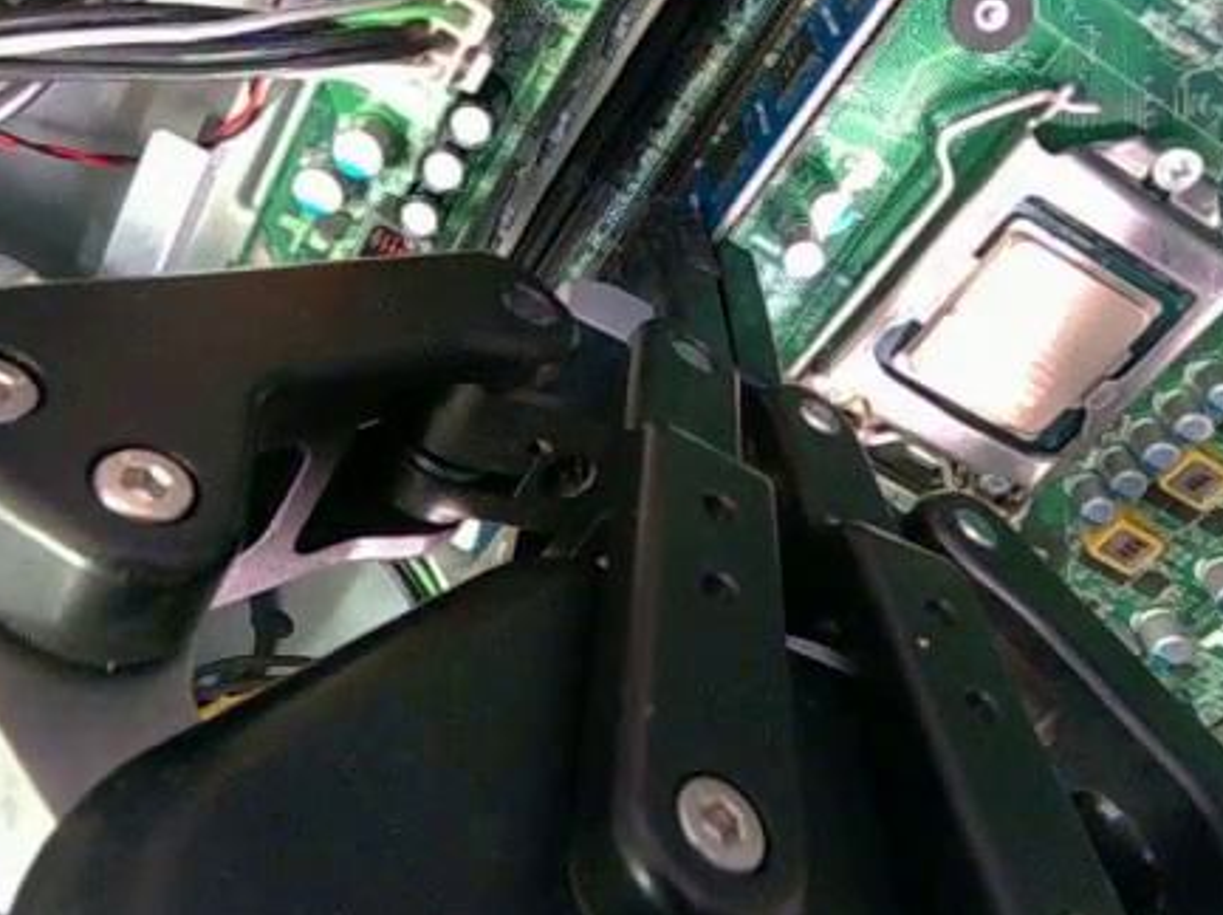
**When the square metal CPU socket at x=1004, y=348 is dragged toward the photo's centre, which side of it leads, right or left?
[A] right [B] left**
[B] left

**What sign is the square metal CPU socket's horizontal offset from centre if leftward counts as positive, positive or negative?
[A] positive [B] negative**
[B] negative

